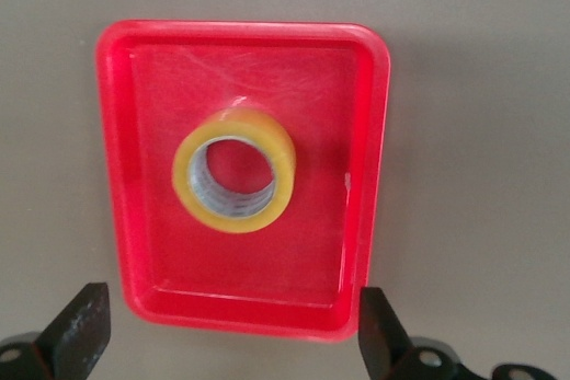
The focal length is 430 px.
(1) Advance the TCP 7 inches along its approach direction: would it remain short of the tape @ (225, 210)? Yes or no?
Solution: yes
(2) To center the gripper on the tape @ (225, 210), go left or right?
Solution: left
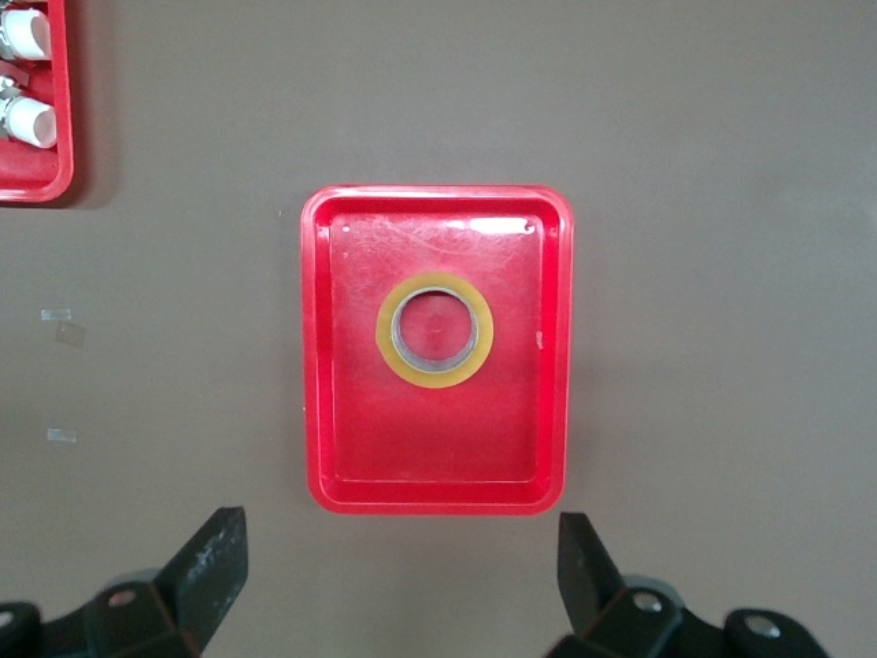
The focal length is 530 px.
(3) Advance the TCP 10 inches along its approach direction: would it remain short of the tape @ (428, 373)? Yes or no?
Solution: yes
